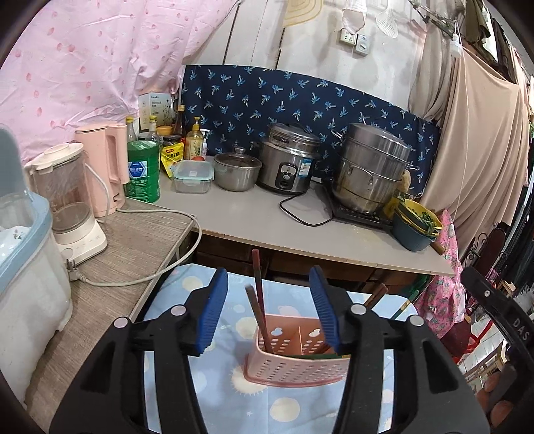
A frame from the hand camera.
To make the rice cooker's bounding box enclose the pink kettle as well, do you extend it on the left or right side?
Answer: Left
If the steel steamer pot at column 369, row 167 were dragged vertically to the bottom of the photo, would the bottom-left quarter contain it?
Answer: No
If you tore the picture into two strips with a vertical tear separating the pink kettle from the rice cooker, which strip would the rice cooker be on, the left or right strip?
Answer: Right
